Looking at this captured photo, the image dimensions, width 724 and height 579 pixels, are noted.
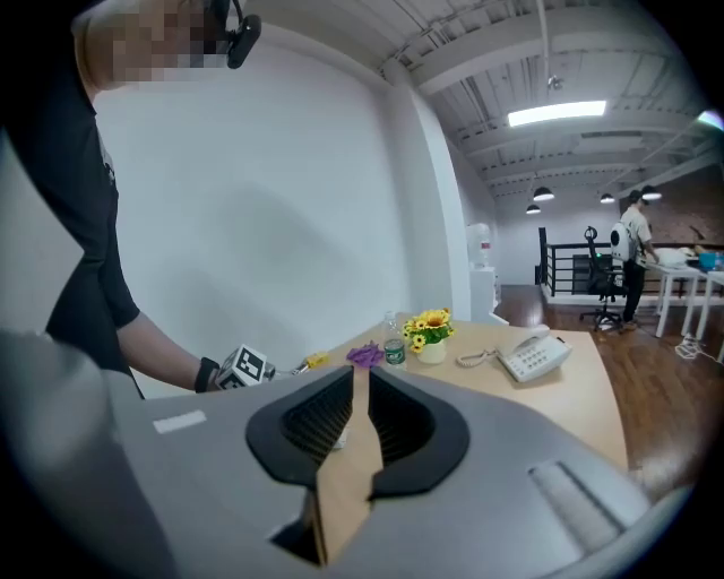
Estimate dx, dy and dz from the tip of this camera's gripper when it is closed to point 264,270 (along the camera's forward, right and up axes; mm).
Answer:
(482, -363, 111)

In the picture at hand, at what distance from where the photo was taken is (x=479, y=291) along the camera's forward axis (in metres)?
1.564

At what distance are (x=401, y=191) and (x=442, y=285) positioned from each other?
752 mm

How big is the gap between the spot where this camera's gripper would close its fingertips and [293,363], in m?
0.683

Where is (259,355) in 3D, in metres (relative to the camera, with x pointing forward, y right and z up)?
(0.295, -0.204, -0.138)

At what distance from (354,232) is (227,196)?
593 mm

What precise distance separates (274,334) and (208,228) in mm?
452

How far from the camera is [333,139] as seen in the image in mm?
757

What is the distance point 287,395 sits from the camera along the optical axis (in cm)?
6.6

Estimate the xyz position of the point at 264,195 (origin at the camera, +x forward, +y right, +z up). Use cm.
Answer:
(56.8, -38.5, 35.6)

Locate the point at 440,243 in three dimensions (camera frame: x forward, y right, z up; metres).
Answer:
(1.111, 0.539, 0.296)

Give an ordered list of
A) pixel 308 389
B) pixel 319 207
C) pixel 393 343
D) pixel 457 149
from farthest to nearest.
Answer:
pixel 457 149 → pixel 319 207 → pixel 393 343 → pixel 308 389

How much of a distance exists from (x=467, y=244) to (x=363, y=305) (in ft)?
4.610

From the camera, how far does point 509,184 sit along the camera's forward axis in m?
3.724

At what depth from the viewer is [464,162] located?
2.672 meters

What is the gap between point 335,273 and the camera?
0.799 meters

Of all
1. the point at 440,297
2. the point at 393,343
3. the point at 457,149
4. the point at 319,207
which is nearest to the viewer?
the point at 393,343

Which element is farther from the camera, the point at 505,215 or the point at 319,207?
the point at 505,215

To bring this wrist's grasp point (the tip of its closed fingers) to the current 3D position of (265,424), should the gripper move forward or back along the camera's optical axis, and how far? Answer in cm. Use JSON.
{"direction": "back", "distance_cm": 6.1}

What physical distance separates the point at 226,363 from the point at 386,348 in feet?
1.350

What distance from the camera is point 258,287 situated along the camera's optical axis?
57.5 centimetres

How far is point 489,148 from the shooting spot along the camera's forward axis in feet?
6.796

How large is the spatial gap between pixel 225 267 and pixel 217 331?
225mm

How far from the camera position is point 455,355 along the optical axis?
55.3cm

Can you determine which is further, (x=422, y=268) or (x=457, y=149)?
(x=457, y=149)

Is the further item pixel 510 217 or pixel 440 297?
pixel 510 217

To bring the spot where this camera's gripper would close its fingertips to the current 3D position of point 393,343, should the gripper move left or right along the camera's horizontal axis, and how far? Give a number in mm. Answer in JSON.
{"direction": "right", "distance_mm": 98}
